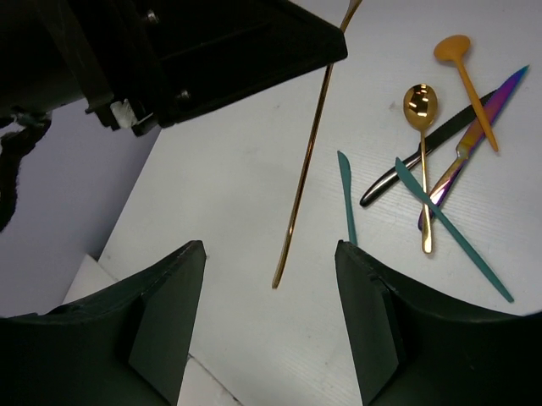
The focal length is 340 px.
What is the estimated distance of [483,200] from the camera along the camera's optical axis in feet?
1.153

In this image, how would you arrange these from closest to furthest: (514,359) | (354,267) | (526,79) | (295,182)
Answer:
(514,359), (354,267), (526,79), (295,182)

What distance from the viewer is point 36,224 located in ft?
2.066

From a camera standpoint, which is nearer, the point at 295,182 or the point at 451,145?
the point at 451,145

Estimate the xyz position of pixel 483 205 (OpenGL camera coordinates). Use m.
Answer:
(0.228, -0.005, -0.350)

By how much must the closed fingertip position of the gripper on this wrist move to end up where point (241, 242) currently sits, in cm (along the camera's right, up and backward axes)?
(-4.0, -4.1, -36.2)

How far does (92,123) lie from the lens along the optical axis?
646 millimetres

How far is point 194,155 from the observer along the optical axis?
63.9 centimetres

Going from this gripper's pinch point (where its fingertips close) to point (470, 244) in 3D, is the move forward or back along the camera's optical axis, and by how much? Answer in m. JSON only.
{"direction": "forward", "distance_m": 0.197}

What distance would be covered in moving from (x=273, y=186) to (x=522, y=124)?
31.3 centimetres

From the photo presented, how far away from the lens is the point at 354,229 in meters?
0.419

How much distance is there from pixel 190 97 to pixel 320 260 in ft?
1.100

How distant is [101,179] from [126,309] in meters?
0.700

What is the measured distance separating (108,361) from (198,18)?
12.2 cm

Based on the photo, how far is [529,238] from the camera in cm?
32.0

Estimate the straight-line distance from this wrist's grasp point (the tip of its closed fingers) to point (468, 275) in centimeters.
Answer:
28.4

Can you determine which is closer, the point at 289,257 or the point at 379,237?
the point at 379,237

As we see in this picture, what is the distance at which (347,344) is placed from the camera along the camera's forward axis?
382mm

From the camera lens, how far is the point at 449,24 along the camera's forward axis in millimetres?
434

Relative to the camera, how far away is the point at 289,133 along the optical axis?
527 mm

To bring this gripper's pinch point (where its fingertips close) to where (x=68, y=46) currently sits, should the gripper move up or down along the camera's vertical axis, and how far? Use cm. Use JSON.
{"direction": "up", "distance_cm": 7.2}

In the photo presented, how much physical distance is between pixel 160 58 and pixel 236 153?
0.452m

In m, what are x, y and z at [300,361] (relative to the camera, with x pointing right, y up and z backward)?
(0.039, -0.196, -0.405)

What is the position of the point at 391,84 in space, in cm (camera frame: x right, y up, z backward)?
(16.9, 16.1, -45.4)

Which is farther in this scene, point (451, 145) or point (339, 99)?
point (339, 99)

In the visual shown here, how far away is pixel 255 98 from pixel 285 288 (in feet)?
1.105

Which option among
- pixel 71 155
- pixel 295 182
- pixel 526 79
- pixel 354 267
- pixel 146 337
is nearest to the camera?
pixel 146 337
